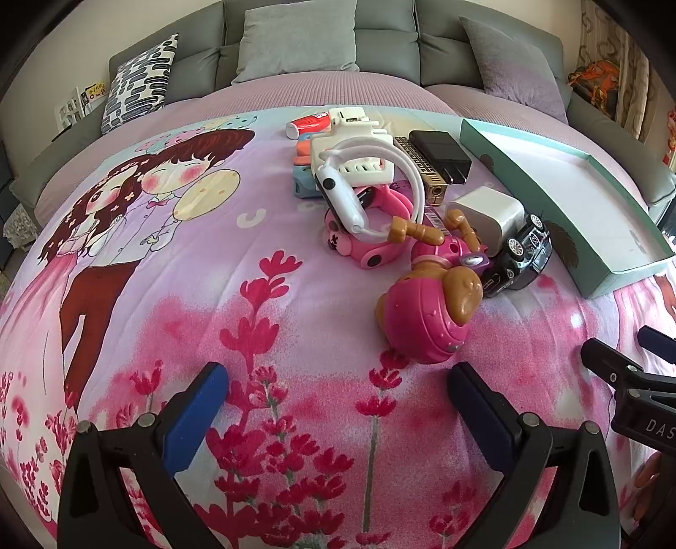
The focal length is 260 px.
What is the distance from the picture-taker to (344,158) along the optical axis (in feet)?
0.394

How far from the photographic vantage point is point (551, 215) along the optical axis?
0.135m

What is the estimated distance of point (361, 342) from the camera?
0.112m

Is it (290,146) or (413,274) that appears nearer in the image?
(413,274)

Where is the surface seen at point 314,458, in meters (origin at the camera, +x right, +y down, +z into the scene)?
(-0.008, 0.062, 0.082)

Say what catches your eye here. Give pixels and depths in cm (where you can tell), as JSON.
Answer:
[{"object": "white charger", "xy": [490, 215], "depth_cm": 12.5}, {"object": "patterned pillow", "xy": [140, 85]}, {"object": "red tube", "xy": [308, 123], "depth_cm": 23.5}, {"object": "white watch", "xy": [359, 190]}, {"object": "black toy car", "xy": [517, 257], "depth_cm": 10.1}, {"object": "black charger", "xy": [442, 153], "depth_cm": 17.5}]

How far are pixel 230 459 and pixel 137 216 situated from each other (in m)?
0.224

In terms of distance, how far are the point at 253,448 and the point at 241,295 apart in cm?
7.5

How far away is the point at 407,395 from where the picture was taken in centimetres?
9.7

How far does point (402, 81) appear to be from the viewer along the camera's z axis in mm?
564

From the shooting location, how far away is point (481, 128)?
0.227 metres

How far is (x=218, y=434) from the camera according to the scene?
0.281 feet

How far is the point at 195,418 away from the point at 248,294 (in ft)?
0.229

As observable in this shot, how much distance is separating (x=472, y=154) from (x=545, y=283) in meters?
0.175

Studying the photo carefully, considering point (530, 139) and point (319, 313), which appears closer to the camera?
point (319, 313)

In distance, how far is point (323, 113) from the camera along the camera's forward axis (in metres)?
0.248

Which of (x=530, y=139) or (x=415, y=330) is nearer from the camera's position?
(x=415, y=330)

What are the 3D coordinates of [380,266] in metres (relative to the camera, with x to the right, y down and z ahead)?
(0.023, -0.013, 0.137)
